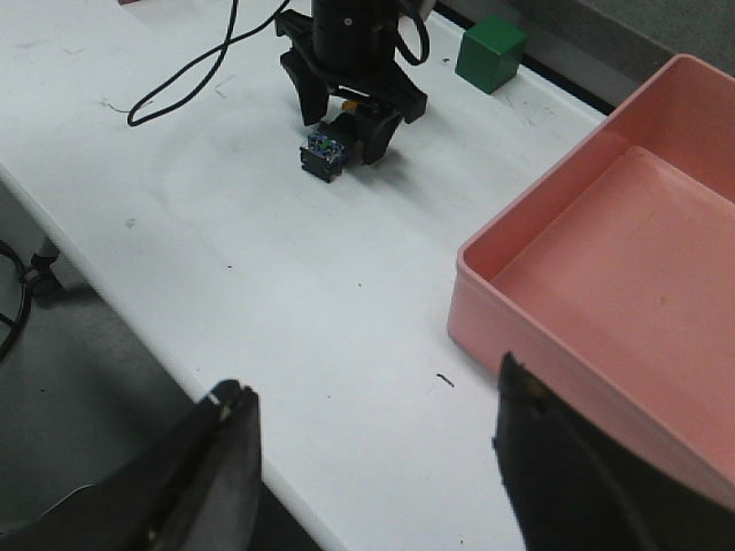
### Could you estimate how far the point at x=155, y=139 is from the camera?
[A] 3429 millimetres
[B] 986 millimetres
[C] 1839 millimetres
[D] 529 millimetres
D

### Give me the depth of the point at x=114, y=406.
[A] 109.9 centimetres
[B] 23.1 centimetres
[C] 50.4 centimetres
A

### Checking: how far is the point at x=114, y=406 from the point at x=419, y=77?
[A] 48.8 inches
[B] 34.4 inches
B

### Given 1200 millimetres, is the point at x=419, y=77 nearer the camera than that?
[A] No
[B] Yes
B

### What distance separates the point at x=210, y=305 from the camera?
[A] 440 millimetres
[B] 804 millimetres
A

